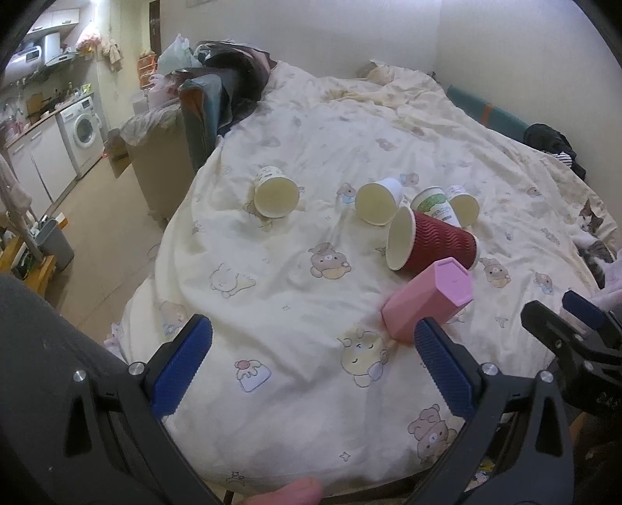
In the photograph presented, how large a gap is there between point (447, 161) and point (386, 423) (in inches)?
24.87

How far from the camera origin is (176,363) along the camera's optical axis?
72 millimetres

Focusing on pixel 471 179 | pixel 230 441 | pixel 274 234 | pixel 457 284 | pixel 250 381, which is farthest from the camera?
pixel 471 179

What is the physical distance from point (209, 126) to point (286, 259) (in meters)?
0.453

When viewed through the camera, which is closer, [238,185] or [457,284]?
[457,284]

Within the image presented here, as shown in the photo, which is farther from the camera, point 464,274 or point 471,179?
point 471,179

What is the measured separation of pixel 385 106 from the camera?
1.020m

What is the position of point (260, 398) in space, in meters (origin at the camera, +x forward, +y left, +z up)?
(0.159, 0.041, -0.118)

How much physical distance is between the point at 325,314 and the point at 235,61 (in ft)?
4.113

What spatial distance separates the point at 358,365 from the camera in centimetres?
20.5

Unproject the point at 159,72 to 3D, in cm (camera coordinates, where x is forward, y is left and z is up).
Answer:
(74.8, 75.4, 87.4)

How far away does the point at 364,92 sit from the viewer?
1079 mm

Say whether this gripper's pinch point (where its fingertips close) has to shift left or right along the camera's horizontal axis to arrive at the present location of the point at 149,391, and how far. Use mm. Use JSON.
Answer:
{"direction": "left", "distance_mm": 52}

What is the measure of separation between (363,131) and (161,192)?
0.825 m

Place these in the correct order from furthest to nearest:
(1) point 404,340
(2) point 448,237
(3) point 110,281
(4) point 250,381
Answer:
(3) point 110,281
(2) point 448,237
(1) point 404,340
(4) point 250,381

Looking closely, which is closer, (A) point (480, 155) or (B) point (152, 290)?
(B) point (152, 290)

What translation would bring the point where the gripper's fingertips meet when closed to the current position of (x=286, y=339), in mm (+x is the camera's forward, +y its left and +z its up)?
(73, 23, -46)

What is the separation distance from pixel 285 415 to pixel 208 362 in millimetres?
77

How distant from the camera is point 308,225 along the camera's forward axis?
369 mm

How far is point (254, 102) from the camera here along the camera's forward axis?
916 mm

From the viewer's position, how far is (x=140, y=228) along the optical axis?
1.054 meters

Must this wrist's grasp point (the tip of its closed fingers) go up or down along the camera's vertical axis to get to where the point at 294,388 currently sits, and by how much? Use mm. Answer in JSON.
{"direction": "down", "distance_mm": 82}

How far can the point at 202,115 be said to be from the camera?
0.481m

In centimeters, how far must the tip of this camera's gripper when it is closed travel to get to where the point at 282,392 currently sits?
9.5

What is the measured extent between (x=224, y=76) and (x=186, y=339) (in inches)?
31.36

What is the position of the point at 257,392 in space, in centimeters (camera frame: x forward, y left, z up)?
(16.1, 4.4, -11.3)

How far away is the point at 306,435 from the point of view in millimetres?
149
